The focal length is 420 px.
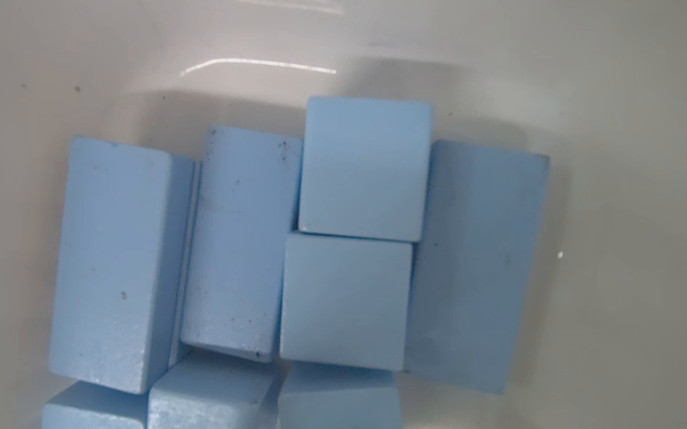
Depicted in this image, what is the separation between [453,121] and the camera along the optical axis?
13.0 centimetres

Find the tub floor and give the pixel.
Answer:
(627, 91)

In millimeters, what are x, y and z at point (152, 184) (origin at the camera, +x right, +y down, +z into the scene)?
(-50, -7, 104)

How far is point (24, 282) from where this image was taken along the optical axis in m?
0.104

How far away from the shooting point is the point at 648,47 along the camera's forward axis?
0.087m

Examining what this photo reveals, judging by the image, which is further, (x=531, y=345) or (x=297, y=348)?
(x=531, y=345)

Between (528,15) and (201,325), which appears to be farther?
(201,325)

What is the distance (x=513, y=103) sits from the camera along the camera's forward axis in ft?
0.421

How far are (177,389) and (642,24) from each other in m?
0.128

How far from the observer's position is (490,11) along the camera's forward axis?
98 mm

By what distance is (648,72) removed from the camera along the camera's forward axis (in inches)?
3.61

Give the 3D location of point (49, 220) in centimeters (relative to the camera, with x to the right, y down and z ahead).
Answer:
(-8.3, 0.2, 10.9)

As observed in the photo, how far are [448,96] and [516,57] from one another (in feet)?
0.068

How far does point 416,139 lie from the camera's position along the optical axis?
10.3cm

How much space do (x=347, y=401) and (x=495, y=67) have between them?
93 millimetres

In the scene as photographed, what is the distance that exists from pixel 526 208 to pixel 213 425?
0.097m

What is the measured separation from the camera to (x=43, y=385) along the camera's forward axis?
0.117m

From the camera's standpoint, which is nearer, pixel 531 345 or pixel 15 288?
pixel 15 288
